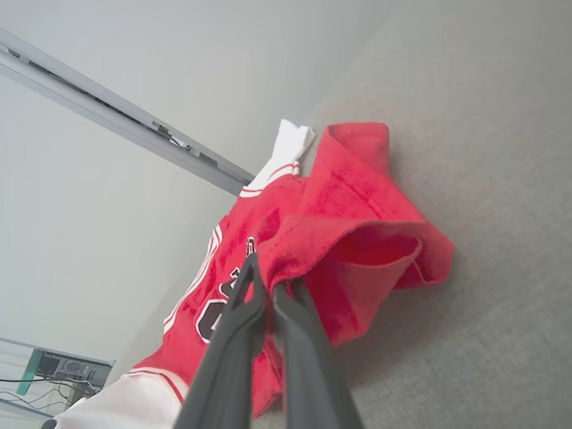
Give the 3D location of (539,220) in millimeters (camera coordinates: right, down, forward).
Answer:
(111, 3, 145)

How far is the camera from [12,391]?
129.1cm

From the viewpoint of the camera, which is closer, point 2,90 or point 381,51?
point 381,51

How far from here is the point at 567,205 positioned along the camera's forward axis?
138 millimetres

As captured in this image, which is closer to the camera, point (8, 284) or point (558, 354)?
point (558, 354)

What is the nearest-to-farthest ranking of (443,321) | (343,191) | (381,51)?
(443,321), (343,191), (381,51)

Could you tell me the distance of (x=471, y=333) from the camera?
145 mm

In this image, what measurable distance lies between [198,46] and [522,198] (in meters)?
0.540

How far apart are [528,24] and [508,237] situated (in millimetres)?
145

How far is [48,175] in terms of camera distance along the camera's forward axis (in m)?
0.646

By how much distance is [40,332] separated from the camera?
3.184ft

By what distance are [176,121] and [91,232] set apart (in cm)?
37.7

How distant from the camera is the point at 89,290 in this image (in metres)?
0.885

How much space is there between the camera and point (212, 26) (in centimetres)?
51.6

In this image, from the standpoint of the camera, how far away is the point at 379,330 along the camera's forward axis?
181 millimetres

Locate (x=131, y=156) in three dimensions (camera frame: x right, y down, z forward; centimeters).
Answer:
(-32.5, -12.3, 64.9)

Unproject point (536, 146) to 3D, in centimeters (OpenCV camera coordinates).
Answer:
(12.3, -3.3, 16.0)

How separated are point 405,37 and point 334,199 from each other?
0.217 meters

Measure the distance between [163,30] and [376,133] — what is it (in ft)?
1.518

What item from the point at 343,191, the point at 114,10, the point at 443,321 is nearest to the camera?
the point at 443,321

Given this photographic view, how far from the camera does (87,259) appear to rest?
81.0 cm

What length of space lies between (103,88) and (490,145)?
2.024ft

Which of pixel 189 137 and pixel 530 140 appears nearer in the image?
pixel 530 140
